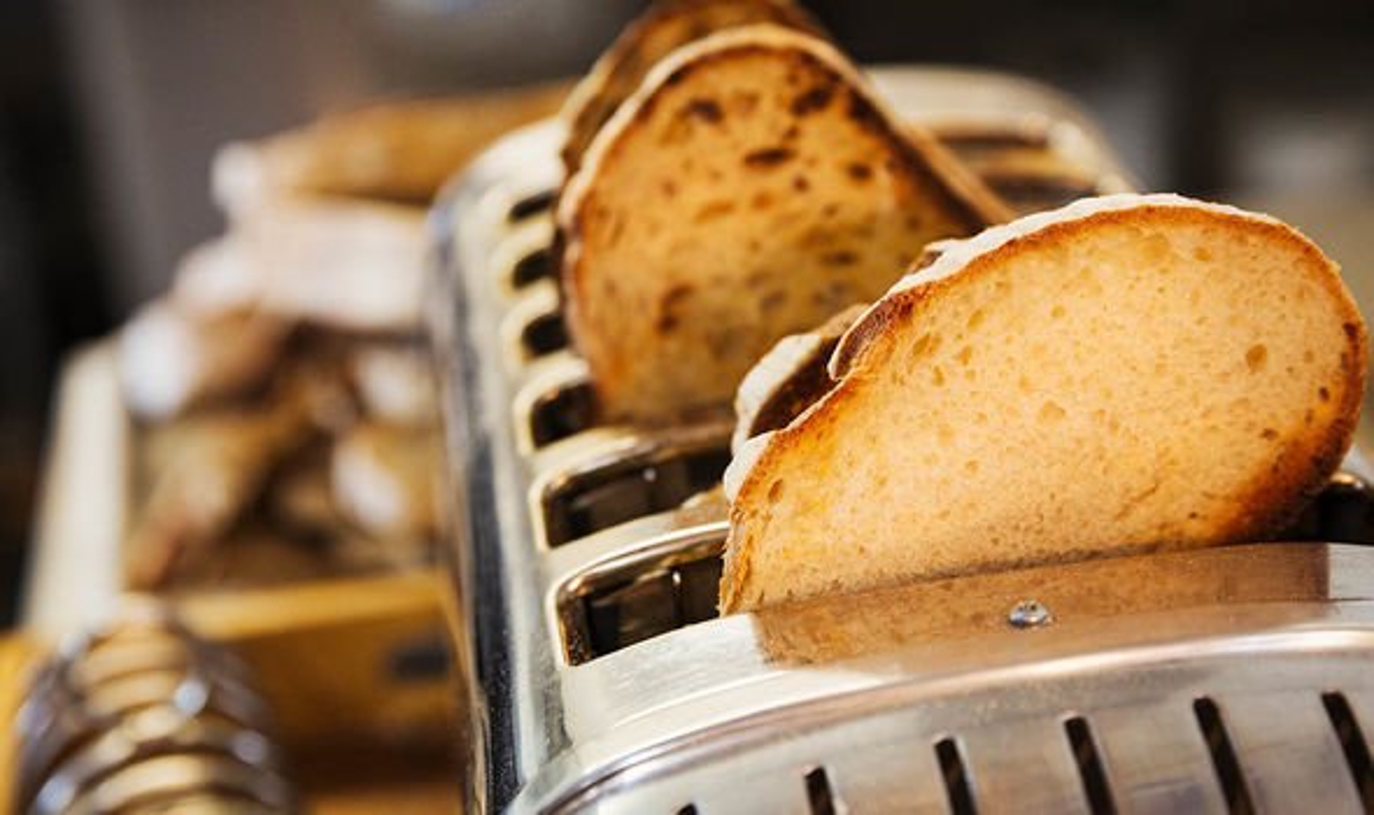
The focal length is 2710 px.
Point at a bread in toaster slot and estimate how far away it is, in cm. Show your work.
Pixel: (744, 217)
Opposite edges: (576, 338), (888, 110)
Size in pixels = √((888 - 576)² + (338 - 110)²) = 386 px
True size ≈ 10.5 cm
Distance from the camera = focal length × true size / size in pixels = 2710 × 10.5 / 386 = 73.7 cm
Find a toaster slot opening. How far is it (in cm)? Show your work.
Pixel: (629, 490)
Opposite edges: (546, 518), (730, 457)
Size in pixels = √((730 - 546)² + (518 - 457)²) = 194 px
True size ≈ 5.0 cm
Distance from the camera = focal length × true size / size in pixels = 2710 × 5.0 / 194 = 69.8 cm
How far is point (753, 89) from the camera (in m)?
0.727
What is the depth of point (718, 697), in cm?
58.5
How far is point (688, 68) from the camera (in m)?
0.720
